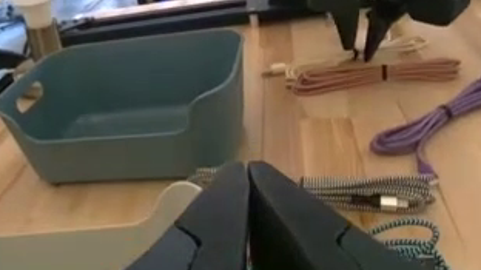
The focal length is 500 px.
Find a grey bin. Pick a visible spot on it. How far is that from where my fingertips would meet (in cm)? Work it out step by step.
Where the fingertips would meet: pixel (248, 188), depth ≈ 11.0 cm
Grey bin: pixel (134, 116), depth ≈ 52.2 cm
Forward = object depth - fingertip depth = 52.2 - 11.0 = 41.2 cm
Right of the fingertips ≈ -8.0 cm
Down from the fingertips ≈ -0.3 cm
Total distance = sqrt(forward^2 + right^2 + down^2) = sqrt(41.2^2 + (-8.0)^2 + (-0.3)^2) = 42.0 cm
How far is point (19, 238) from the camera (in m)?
0.301
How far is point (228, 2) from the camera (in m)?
0.788
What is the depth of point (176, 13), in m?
0.783
